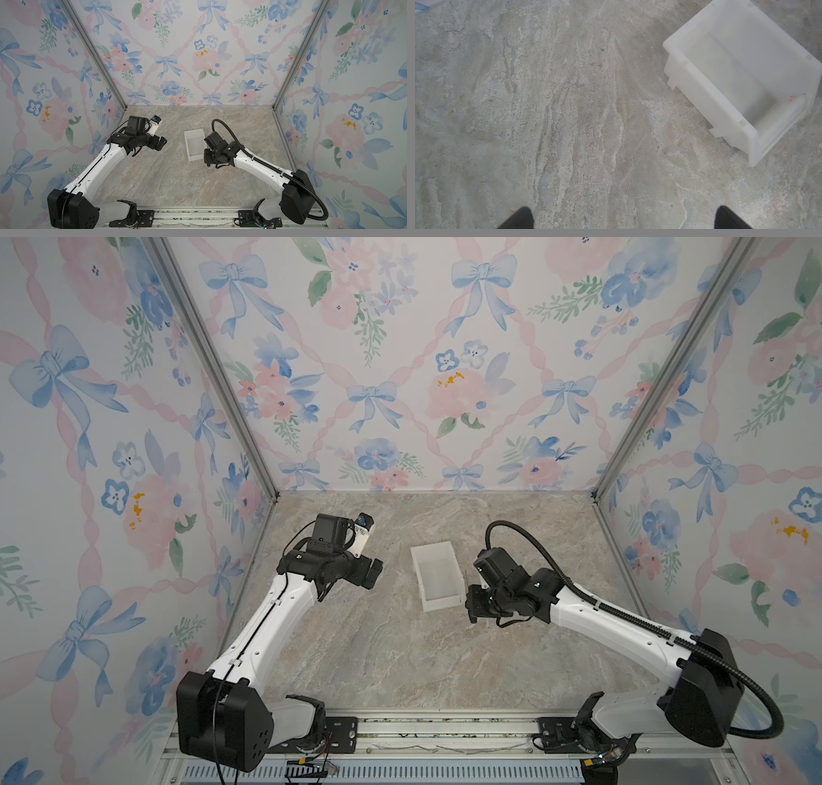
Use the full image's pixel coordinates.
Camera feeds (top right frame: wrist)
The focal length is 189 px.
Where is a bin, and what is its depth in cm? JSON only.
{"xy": [737, 72], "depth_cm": 29.0}
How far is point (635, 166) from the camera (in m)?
0.268
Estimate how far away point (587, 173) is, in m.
0.269
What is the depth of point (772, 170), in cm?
25.8
